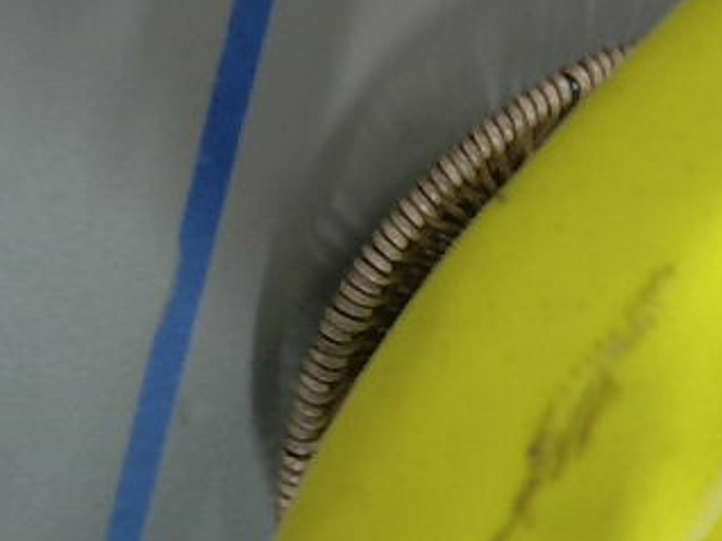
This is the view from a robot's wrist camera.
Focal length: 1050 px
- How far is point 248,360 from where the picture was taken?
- 291 mm
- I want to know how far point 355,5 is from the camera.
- 262 mm
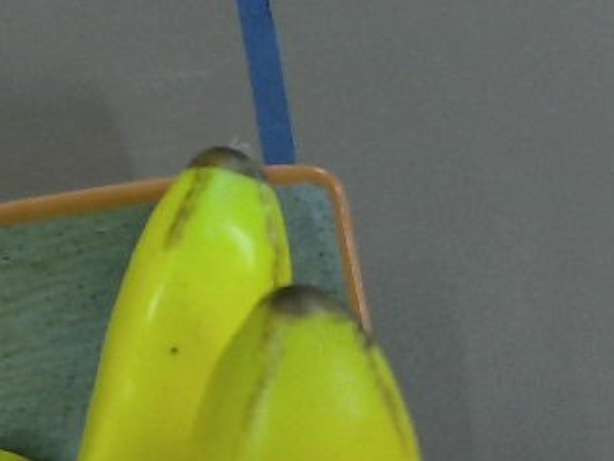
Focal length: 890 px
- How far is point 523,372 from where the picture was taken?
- 298 mm
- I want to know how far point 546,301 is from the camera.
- 298 mm
